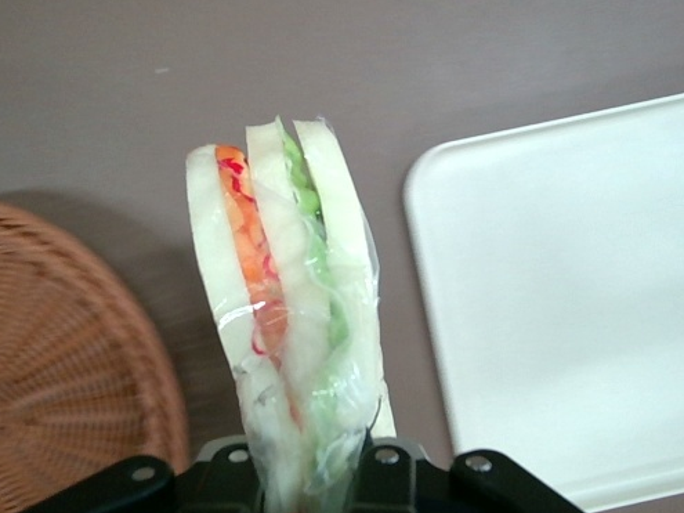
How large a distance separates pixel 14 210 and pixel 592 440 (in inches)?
15.32

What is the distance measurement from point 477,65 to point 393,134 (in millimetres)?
71

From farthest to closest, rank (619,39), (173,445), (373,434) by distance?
(619,39) → (173,445) → (373,434)

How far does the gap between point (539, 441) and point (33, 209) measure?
372 mm

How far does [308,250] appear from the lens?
0.475ft

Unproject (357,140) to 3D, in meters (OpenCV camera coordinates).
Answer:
(0.010, -0.076, 0.349)

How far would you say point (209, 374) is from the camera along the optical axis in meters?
0.362

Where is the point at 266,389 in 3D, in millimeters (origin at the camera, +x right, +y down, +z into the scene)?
(-19, 33, 133)

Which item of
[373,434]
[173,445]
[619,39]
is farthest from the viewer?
[619,39]

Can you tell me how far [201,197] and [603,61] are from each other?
12.03 inches

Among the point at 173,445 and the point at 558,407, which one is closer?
the point at 173,445

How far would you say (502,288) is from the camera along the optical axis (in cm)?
35.5

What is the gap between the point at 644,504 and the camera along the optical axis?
37.1 cm

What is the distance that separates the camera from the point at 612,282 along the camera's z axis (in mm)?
356

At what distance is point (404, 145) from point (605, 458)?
25.5 cm

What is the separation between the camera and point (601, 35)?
0.342 m

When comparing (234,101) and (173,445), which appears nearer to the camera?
(173,445)

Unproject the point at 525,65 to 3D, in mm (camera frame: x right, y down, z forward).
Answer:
(120, -125, 344)

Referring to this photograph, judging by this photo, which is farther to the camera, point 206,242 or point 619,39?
point 619,39

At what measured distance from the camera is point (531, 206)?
0.350m

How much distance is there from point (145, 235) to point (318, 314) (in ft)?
0.820

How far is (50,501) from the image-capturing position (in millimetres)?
105

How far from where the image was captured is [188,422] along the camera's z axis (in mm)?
365
